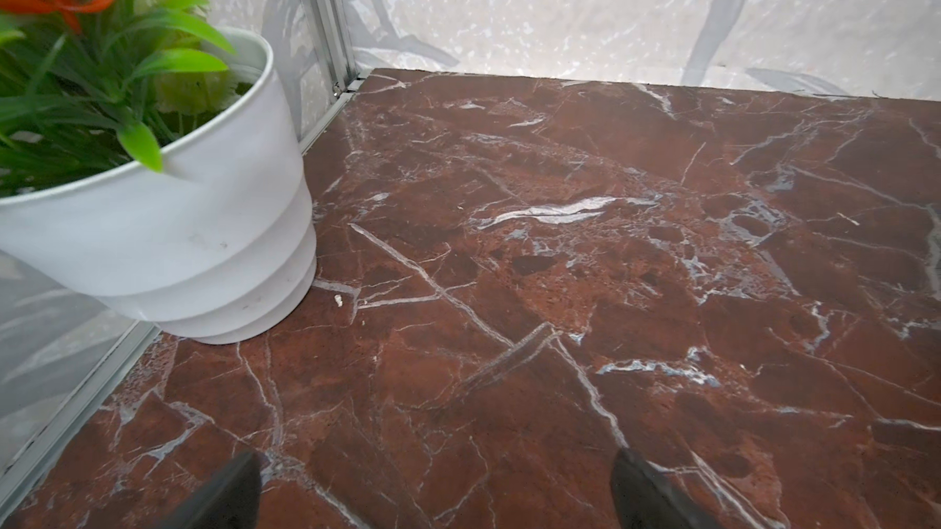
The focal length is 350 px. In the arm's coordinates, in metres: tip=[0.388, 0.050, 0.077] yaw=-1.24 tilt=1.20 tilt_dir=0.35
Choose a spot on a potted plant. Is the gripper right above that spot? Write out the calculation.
Potted plant: at (116, 102)
Spot straight below the gripper: (445, 516)
Gap right in the image ≈ -0.093 m
Gap up in the image ≈ 0.082 m
Image right, in the arm's axes = (cos(yaw), sin(yaw)) = (cos(-1.24), sin(-1.24)) = (0.325, -0.946)
Image up, in the arm's axes = (-sin(yaw), cos(yaw)) = (0.946, 0.325)
Move = gap right × image right + gap up × image up = -0.093 × (0.325, -0.946) + 0.082 × (0.946, 0.325) = (0.047, 0.115) m
Goal = tip + move = (0.388, 0.050) + (0.047, 0.115) = (0.435, 0.165) m
Length of the move = √(0.047² + 0.115²) = 0.124 m
Lined up (within 0.02 m)? 0.124 ≥ 0.02, so no
